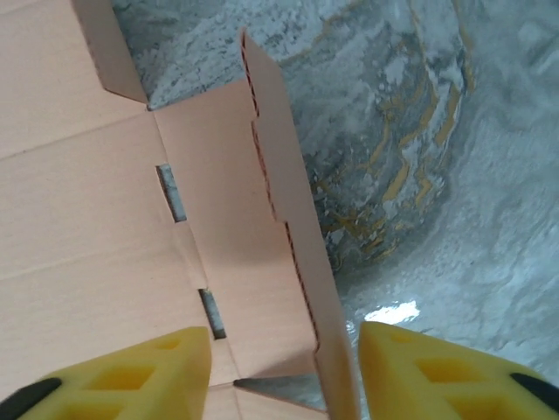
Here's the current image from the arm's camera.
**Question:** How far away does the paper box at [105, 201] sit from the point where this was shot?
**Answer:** 0.120 meters

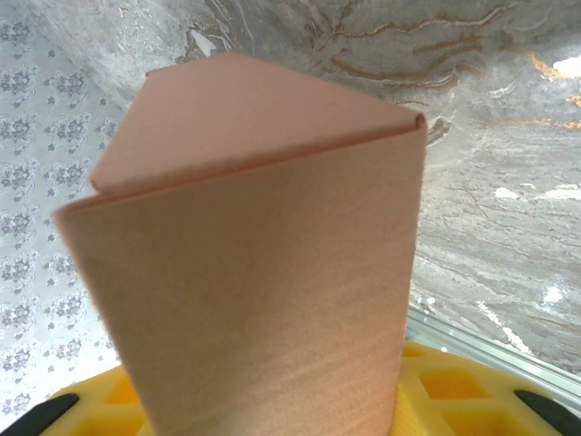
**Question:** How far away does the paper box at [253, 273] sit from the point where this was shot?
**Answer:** 0.048 meters

